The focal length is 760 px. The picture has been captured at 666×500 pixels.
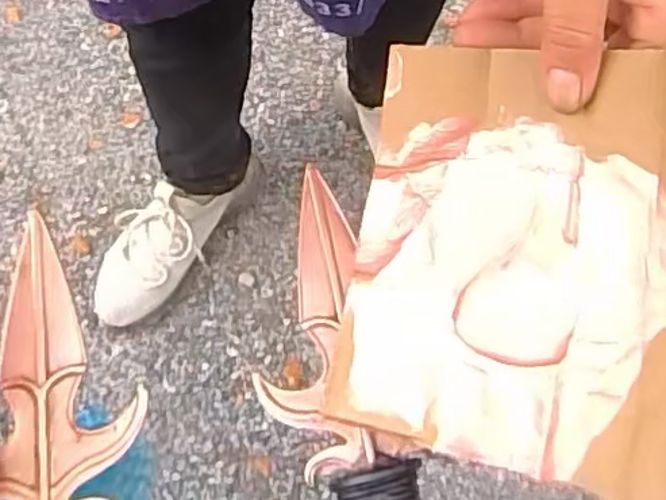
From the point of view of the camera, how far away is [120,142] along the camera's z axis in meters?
1.076

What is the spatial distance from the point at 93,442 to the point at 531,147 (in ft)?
0.741

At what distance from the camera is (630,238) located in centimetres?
26.7

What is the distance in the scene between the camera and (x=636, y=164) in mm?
264

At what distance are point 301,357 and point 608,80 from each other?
754 millimetres

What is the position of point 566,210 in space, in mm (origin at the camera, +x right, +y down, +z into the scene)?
(89, -15, 281)

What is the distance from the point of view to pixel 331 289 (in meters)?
0.368

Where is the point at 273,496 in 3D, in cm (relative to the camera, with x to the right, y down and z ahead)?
(-6.3, 27.9, 95.7)

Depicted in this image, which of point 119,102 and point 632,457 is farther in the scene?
point 119,102

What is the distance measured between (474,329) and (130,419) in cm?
15.8

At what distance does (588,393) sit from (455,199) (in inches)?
3.44

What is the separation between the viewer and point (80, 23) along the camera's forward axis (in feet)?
3.732

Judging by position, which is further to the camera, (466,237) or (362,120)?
(362,120)

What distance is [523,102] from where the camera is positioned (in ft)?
0.939

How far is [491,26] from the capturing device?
0.969 feet

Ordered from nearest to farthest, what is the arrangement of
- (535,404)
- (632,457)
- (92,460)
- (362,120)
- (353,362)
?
(632,457), (535,404), (353,362), (92,460), (362,120)

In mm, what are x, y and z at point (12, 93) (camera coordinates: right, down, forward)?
(-450, -226, 1111)

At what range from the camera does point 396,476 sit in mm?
330

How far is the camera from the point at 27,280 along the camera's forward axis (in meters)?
0.377

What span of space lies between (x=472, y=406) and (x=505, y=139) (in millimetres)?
102

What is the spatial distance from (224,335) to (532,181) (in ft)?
2.455

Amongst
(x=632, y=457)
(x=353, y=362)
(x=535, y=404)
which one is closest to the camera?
(x=632, y=457)

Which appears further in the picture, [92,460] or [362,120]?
[362,120]
